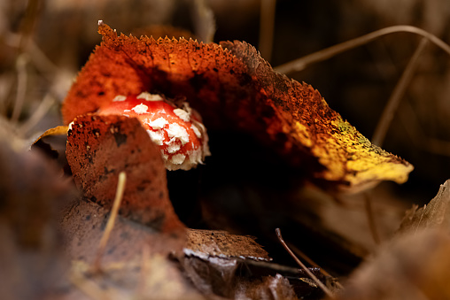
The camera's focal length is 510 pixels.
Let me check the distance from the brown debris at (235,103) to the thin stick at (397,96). 46mm
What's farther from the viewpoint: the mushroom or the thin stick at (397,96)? The thin stick
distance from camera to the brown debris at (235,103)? 121mm
